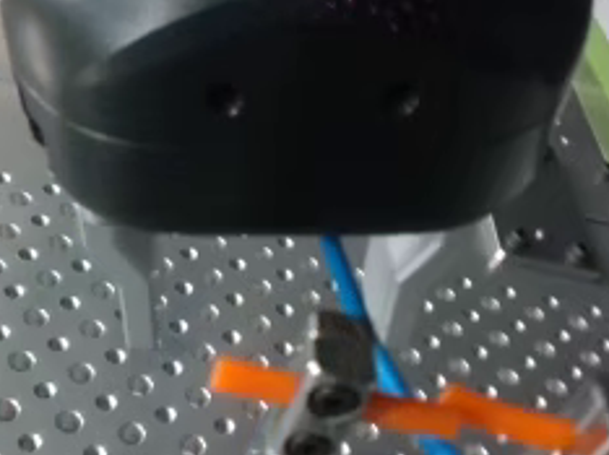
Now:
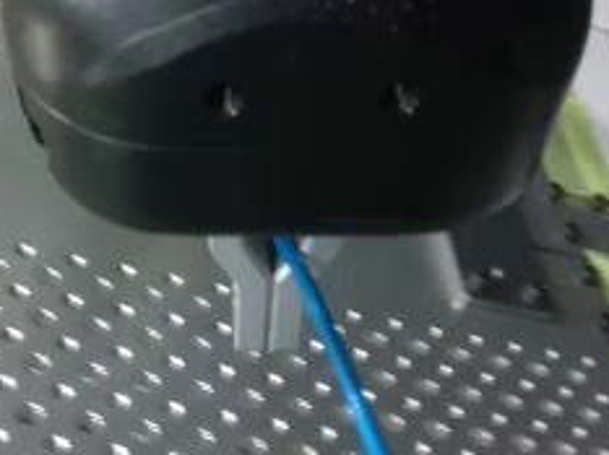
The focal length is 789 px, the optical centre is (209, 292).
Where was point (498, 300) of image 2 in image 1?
[537, 258]
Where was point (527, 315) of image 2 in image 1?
[571, 276]
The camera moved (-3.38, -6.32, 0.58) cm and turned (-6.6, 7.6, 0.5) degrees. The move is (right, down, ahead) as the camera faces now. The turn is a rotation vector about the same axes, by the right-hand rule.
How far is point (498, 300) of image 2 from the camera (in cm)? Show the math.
In image 1: (537, 258)
Lens distortion: small
Corrected for the turn = (537, 258) rotated by (6.6, -7.6, -0.5) degrees = (422, 167)
Disparity in y = 167 - 300 = -133 px
Pixels from centre = 167 - 292 = -125 px
Depth = (focal length · move down - pixels from centre · move ahead) / disparity = (789 · (-6.32) - (-125) · 0.58) / (-133) = (-4986.48 - (-72.5)) / (-133) = -4913.98 / (-133) = 36.9 cm
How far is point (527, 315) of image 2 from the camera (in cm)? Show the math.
In image 1: (571, 276)
Lens distortion: small
Corrected for the turn = (571, 276) rotated by (6.6, -7.6, -0.5) degrees = (453, 185)
Disparity in y = 185 - 315 = -130 px
Pixels from centre = 185 - 292 = -107 px
Depth = (focal length · move down - pixels from centre · move ahead) / disparity = (789 · (-6.32) - (-107) · 0.58) / (-130) = (-4986.48 - (-62.06)) / (-130) = -4924.42 / (-130) = 37.9 cm
